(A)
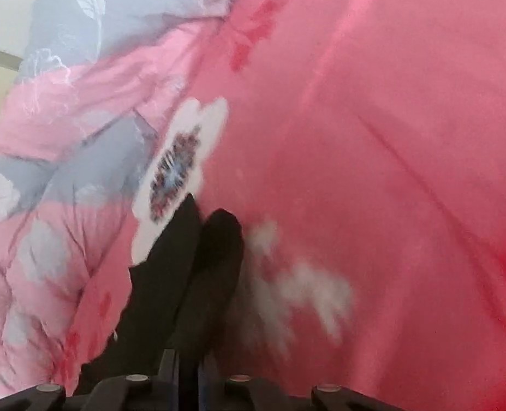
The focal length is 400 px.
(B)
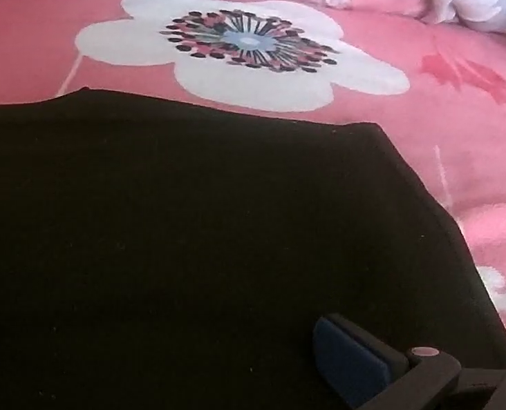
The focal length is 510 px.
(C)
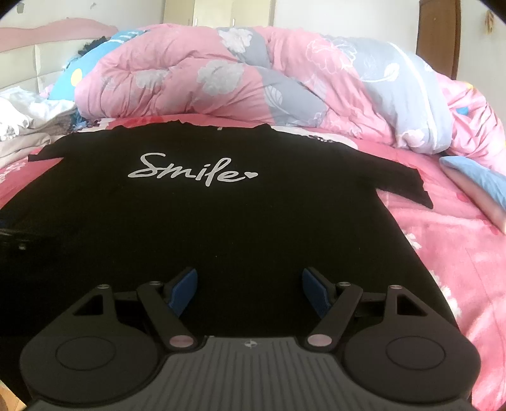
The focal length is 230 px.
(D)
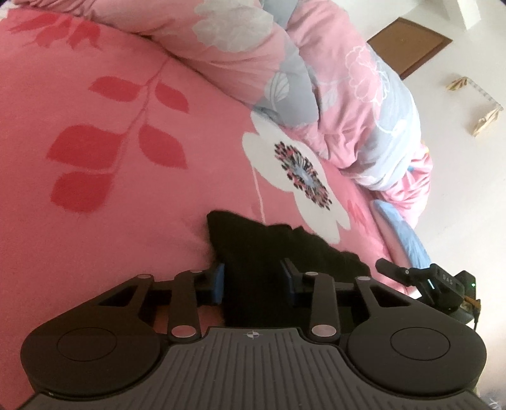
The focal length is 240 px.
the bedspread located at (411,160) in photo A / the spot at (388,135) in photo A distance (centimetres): 2.5
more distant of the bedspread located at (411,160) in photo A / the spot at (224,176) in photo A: spot at (224,176) in photo A
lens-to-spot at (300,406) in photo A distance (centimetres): 8.4
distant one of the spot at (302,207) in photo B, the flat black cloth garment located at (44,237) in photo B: spot at (302,207) in photo B
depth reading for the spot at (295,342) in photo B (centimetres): 14.4
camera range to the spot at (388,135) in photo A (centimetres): 20.6
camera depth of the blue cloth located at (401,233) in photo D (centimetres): 52.2
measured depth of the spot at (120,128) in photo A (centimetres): 57.9
